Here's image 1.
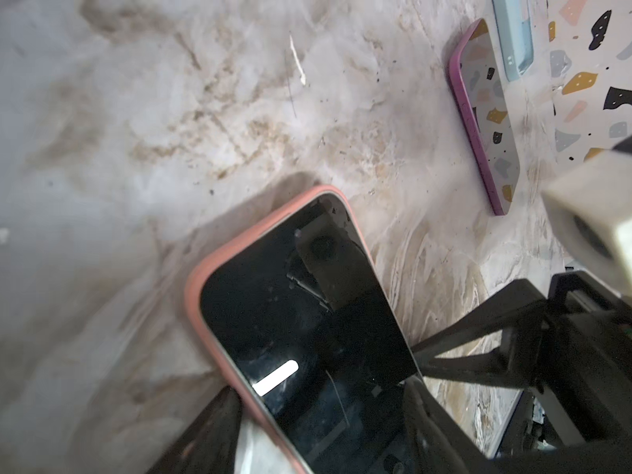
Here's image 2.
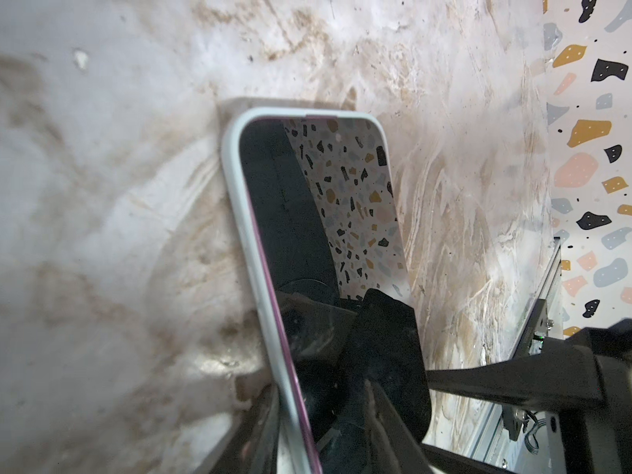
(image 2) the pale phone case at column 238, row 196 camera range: 84 mm
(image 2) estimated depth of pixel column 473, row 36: 223 mm
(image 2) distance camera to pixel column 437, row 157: 181 mm
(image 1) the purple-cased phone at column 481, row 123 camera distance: 215 mm
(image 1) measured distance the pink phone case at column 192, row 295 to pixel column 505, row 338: 164 mm
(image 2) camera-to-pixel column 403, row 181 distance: 153 mm
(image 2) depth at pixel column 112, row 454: 66 mm
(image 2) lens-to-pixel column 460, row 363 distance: 205 mm
